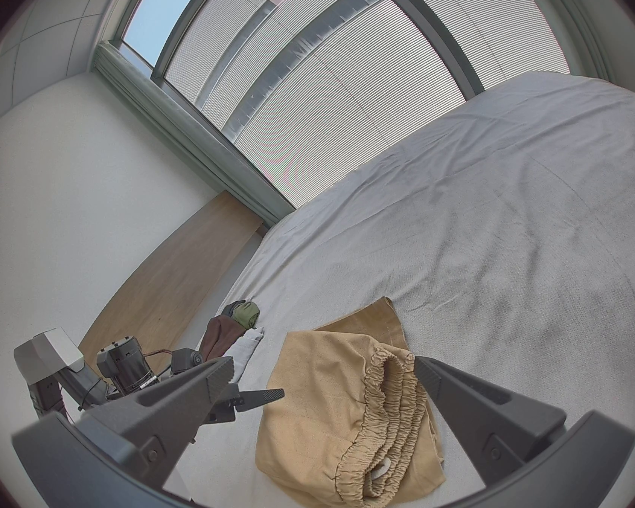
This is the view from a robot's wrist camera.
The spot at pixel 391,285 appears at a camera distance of 298 millimetres.
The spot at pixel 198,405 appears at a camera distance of 55 millimetres.
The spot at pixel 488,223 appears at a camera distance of 228 millimetres.
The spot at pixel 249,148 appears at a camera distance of 1255 millimetres.
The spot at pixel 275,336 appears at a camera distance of 435 millimetres.
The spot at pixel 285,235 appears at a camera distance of 1045 millimetres.
